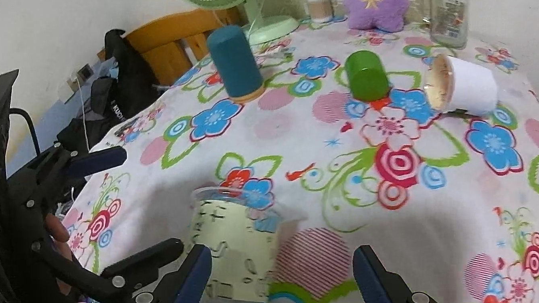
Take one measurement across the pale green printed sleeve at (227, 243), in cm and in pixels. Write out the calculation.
Actual span ≈ 5.7 cm
Edge pixels: (191, 241), (277, 248)
Apparent span = √((277 − 191)² + (248 − 241)²) = 86 px
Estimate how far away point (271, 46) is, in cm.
46.3
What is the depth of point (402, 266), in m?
0.162
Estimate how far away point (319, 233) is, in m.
0.198
